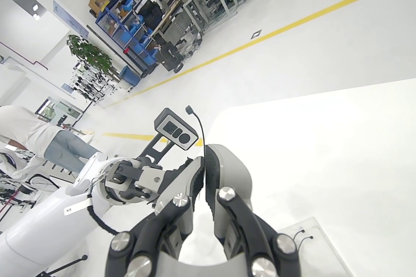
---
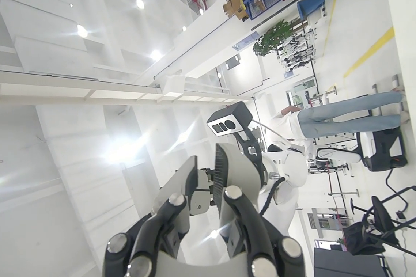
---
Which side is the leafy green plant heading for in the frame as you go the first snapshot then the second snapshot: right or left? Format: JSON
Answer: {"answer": "right"}
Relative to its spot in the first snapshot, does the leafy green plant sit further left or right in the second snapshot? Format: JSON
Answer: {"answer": "right"}
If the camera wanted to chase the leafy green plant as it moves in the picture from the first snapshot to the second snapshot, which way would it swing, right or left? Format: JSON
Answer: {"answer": "right"}
